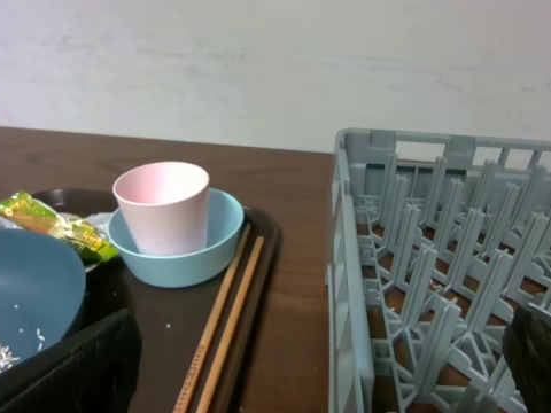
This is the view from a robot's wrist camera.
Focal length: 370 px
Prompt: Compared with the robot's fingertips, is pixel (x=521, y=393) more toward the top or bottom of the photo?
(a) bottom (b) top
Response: a

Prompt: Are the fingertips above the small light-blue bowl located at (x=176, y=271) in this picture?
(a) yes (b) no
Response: b

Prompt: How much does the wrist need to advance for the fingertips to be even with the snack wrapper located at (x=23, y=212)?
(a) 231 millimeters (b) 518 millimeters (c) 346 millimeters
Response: a

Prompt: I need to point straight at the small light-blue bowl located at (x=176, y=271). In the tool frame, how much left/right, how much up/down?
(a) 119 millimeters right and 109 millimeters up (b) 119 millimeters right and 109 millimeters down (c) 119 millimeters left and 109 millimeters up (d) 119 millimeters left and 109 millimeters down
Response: d

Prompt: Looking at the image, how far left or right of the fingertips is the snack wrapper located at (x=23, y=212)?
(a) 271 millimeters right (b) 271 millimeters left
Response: b

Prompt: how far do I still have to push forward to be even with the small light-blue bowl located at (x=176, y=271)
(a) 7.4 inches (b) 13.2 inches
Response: a

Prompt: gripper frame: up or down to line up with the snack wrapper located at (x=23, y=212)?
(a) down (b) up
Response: a

